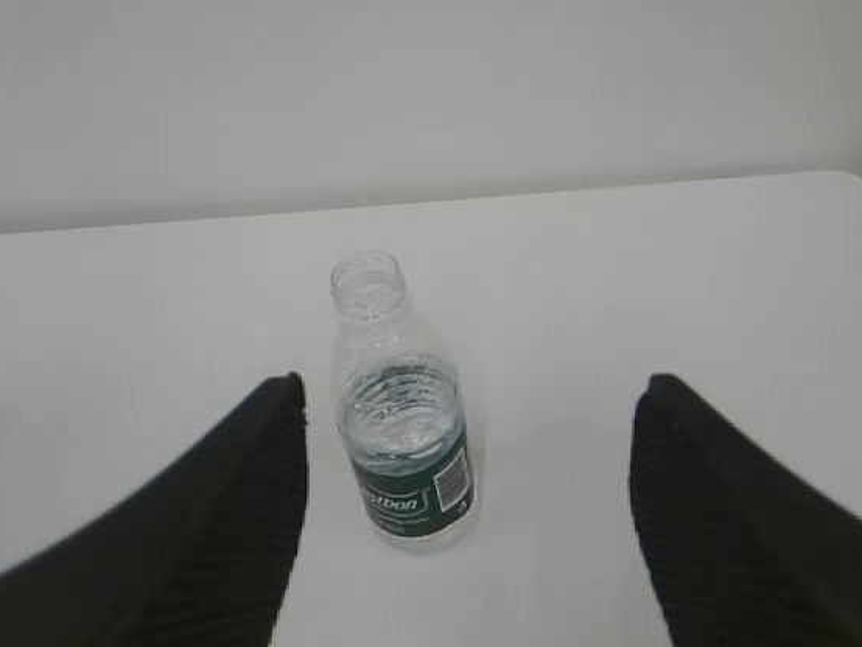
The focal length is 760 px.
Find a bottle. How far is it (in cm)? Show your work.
Location: (395, 383)
Edges: (337, 411), (458, 389)
Size in the image = sqrt((458 - 337)^2 + (411 - 389)^2) = 123 px
Physical size ≈ 5.5 cm
Distance = focal length * physical size / size in the image = 760 * 5.5 / 123 = 34.0 cm
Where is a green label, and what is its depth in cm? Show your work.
Location: (413, 506)
Edges: (366, 506), (472, 475)
Size in the image = sqrt((472 - 366)^2 + (506 - 475)^2) = 110 px
Physical size ≈ 5.3 cm
Distance = focal length * physical size / size in the image = 760 * 5.3 / 110 = 36.6 cm
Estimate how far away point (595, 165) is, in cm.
62.5
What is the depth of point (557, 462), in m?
0.429
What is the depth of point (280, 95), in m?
0.590
